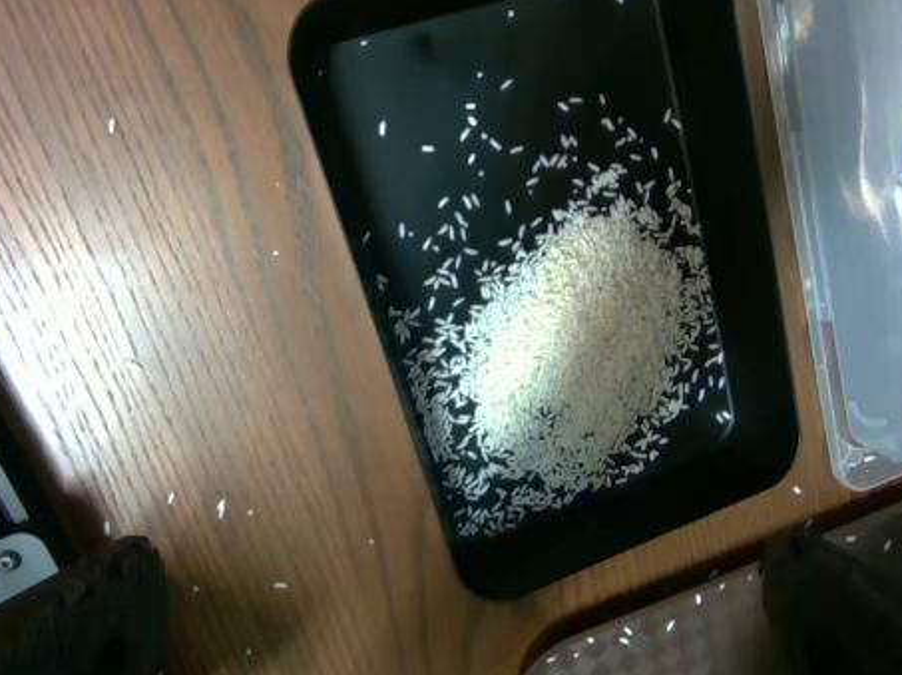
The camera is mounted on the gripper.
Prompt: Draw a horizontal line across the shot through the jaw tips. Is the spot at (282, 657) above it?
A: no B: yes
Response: A: no

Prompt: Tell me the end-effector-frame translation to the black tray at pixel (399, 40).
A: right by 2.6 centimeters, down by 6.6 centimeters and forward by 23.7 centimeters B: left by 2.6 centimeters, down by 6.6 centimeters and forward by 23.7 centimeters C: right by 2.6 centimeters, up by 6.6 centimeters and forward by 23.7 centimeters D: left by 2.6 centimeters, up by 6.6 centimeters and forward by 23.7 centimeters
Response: D: left by 2.6 centimeters, up by 6.6 centimeters and forward by 23.7 centimeters

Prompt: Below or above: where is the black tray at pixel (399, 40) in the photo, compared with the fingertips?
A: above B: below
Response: A: above

